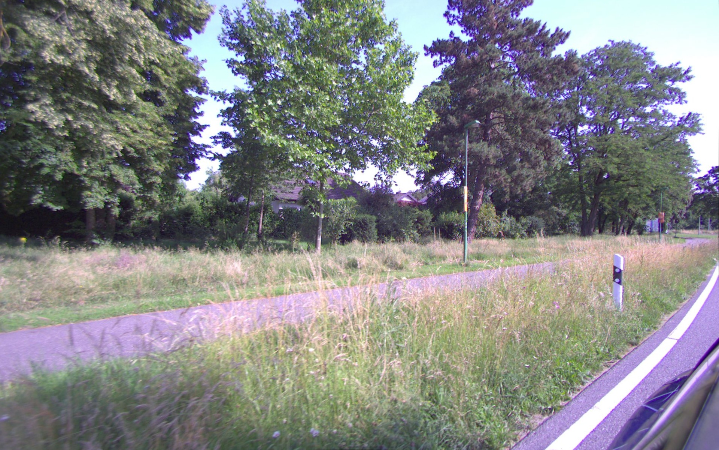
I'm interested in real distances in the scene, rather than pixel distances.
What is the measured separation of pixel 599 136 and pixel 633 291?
35012mm

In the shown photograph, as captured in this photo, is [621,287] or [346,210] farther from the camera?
[346,210]

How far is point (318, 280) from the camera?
9582 mm

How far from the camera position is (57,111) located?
8.94 metres

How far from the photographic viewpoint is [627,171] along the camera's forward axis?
1282 inches

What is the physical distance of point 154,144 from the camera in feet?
45.6

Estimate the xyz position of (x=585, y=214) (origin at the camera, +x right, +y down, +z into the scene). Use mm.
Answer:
(25057, -622, 40389)

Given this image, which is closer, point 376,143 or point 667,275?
point 667,275

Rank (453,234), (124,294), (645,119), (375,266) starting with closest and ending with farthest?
(124,294)
(375,266)
(453,234)
(645,119)

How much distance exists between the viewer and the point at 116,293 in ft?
24.1

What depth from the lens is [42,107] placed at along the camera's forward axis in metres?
7.85

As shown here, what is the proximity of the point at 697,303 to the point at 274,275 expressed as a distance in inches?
352

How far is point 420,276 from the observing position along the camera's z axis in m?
10.7

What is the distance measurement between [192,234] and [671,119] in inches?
1766

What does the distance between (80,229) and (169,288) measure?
1041 cm

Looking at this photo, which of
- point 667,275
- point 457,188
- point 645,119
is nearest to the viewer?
point 667,275

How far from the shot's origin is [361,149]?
574 inches

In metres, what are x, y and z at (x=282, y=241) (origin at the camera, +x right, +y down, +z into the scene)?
(-4.75, 1.31, 24.54)

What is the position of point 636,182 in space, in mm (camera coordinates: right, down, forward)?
(28568, -3726, 37657)

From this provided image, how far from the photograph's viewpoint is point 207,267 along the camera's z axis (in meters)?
9.43

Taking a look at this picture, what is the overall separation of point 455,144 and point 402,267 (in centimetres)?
1034

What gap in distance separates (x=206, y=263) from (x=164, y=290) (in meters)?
2.38

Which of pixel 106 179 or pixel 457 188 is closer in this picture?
pixel 106 179
